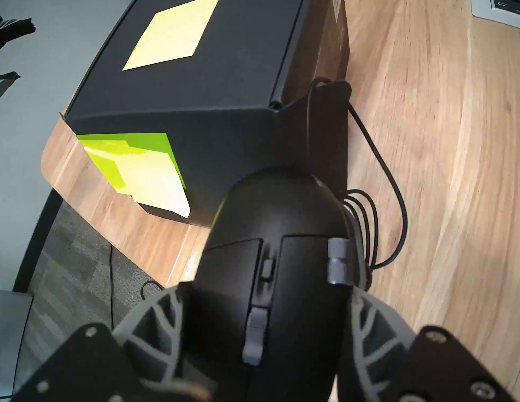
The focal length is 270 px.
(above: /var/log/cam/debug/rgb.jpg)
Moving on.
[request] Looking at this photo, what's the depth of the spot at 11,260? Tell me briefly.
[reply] Estimated at 150.3 centimeters.
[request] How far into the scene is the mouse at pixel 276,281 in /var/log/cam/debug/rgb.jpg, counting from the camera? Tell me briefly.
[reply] Its depth is about 8.9 centimeters.
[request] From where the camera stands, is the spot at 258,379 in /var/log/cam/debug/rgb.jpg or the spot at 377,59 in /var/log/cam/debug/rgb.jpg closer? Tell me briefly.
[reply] The spot at 258,379 in /var/log/cam/debug/rgb.jpg is in front.
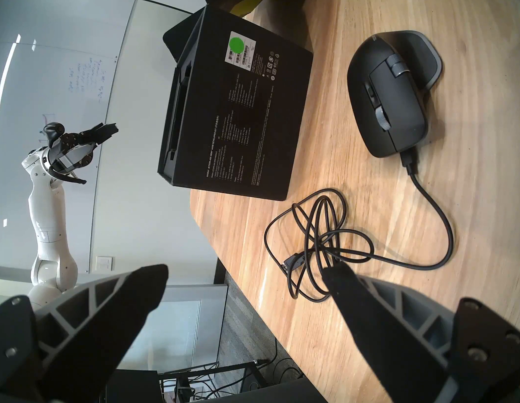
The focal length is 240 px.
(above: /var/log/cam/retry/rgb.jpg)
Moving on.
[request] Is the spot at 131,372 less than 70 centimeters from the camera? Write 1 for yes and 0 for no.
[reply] 0
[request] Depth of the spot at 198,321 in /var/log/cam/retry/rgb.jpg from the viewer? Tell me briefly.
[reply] The depth is 222.3 centimeters.
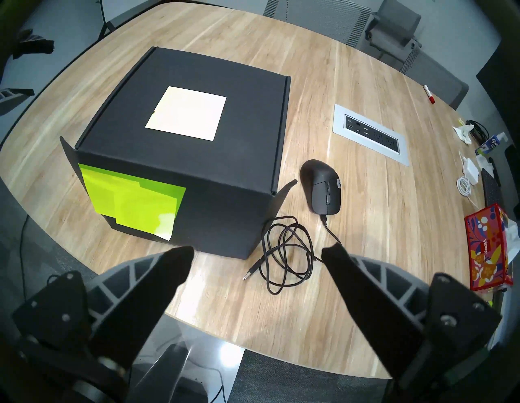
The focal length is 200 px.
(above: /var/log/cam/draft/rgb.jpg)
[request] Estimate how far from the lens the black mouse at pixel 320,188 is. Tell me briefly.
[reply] It's about 36.4 centimeters away.
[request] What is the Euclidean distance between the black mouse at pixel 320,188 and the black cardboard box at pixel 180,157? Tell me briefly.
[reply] About 25.9 centimeters apart.
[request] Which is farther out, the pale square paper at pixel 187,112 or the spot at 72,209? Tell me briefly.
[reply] The spot at 72,209, by depth.
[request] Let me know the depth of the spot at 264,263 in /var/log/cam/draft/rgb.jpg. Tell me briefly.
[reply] Estimated at 32.3 centimeters.
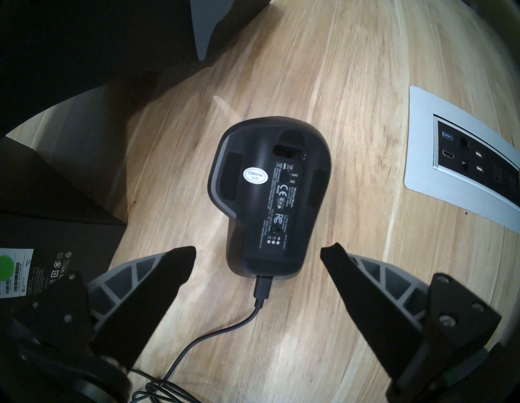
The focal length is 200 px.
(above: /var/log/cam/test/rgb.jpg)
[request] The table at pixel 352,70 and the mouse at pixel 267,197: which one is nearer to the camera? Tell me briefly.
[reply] The nearer one is the mouse.
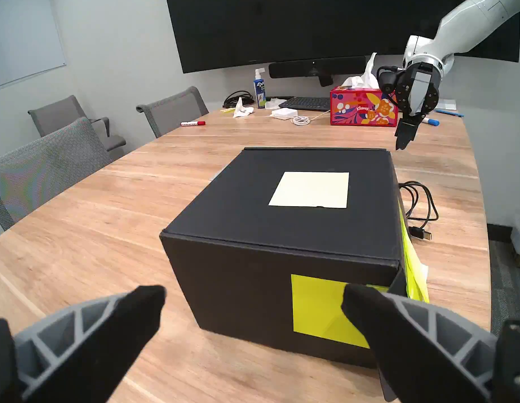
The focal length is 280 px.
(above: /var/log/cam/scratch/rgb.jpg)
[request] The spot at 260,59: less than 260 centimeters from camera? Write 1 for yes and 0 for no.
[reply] 1
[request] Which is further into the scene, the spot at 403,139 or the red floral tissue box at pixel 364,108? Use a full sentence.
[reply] The red floral tissue box at pixel 364,108 is further away.
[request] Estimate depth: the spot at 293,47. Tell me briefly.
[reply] About 126.4 centimeters from the camera.
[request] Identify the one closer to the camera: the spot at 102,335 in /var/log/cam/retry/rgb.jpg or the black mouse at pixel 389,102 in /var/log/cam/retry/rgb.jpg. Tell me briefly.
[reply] The spot at 102,335 in /var/log/cam/retry/rgb.jpg, by the look of it.
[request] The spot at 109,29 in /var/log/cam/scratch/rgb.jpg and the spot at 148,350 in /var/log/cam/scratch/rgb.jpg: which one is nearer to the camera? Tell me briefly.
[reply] Going with the spot at 148,350 in /var/log/cam/scratch/rgb.jpg.
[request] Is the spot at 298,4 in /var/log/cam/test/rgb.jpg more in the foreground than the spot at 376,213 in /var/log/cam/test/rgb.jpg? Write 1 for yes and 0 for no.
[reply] 0
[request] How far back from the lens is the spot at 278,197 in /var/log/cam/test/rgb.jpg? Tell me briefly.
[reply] Depth: 12.9 centimeters.
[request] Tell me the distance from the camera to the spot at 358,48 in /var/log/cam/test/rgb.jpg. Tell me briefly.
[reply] 19.7 centimeters from the camera.
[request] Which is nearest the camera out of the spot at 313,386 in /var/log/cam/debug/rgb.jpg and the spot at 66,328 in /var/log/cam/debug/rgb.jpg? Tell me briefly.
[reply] The spot at 313,386 in /var/log/cam/debug/rgb.jpg is closer to the camera.
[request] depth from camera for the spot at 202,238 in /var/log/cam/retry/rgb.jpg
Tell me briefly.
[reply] It's 221.5 centimeters away.
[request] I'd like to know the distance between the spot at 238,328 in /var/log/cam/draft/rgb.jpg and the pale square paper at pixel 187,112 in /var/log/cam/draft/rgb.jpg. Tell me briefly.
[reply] Roughly 30.3 centimeters.
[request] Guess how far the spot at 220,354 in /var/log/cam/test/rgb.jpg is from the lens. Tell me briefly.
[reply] About 15.2 centimeters.
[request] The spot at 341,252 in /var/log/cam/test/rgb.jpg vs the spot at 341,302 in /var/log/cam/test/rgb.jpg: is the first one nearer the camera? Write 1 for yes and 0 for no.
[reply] 1
